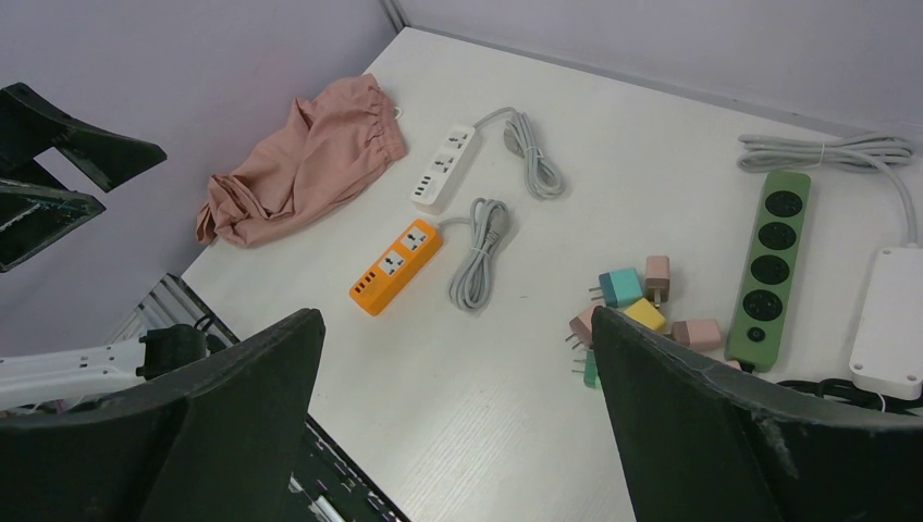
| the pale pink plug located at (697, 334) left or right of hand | right |
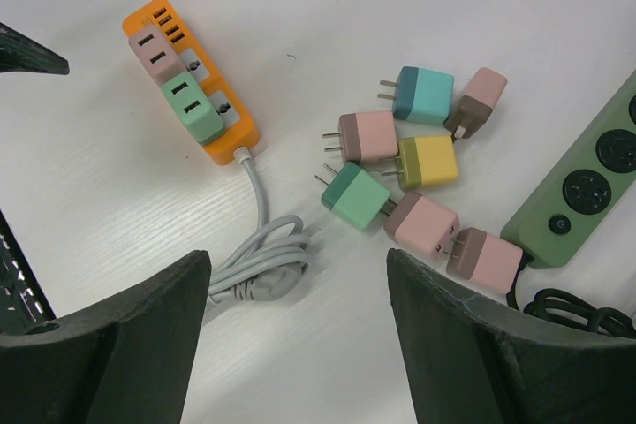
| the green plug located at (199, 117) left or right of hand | left |
